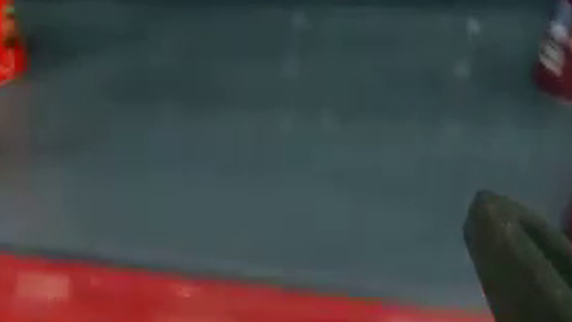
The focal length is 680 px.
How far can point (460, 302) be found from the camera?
11.63 inches

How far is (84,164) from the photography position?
1.198 ft

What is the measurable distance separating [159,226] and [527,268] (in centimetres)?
23.3

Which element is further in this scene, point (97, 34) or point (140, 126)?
point (97, 34)

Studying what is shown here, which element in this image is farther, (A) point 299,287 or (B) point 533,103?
(B) point 533,103

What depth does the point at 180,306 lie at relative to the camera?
295mm

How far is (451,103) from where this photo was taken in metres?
0.428

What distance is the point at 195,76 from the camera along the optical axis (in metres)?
0.453

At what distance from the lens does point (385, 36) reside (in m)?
0.498

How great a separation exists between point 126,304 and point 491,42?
1.018 feet

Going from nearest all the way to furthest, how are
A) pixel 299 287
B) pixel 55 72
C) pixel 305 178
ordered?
pixel 299 287, pixel 305 178, pixel 55 72

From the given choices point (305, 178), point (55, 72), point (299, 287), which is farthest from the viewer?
point (55, 72)

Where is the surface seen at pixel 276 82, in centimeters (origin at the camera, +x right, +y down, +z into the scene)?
(-0.7, -4.8, 44.6)

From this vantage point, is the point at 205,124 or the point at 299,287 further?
the point at 205,124

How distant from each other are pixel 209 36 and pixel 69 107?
4.97 inches

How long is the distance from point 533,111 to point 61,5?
0.352 metres

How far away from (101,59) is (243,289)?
0.791 feet

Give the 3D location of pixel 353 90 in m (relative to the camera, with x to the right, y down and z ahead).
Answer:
(0.039, -0.041, 0.439)

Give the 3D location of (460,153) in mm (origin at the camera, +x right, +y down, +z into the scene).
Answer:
(88, -2, 386)

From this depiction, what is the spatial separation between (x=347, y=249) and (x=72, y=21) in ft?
1.027

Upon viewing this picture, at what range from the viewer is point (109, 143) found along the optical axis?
384 millimetres

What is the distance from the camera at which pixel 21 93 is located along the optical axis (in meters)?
0.431

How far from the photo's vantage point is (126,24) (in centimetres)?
51.5
